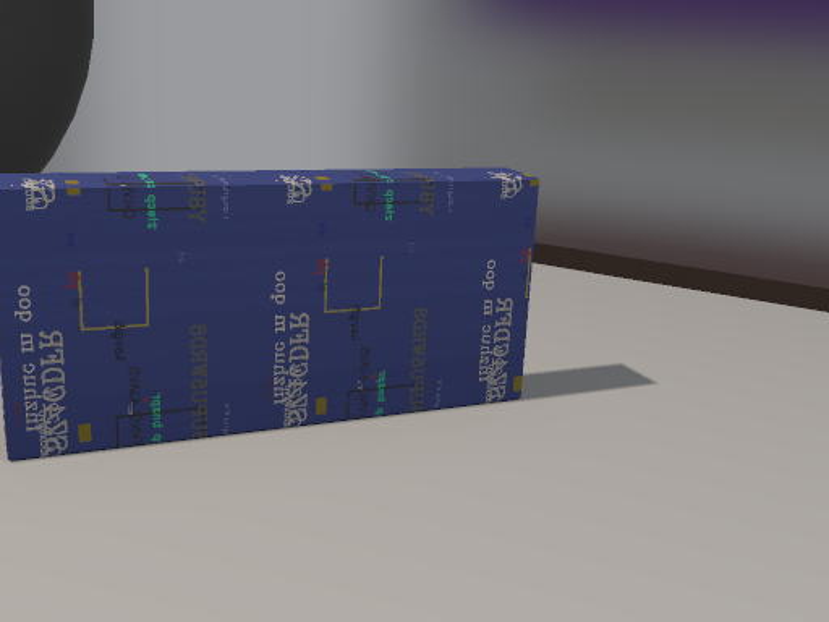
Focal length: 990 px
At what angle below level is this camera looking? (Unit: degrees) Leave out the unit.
16

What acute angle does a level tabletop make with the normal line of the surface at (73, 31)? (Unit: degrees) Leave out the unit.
4

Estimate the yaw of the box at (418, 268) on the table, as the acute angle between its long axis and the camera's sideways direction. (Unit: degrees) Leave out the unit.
24

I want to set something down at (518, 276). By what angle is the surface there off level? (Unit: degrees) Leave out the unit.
90

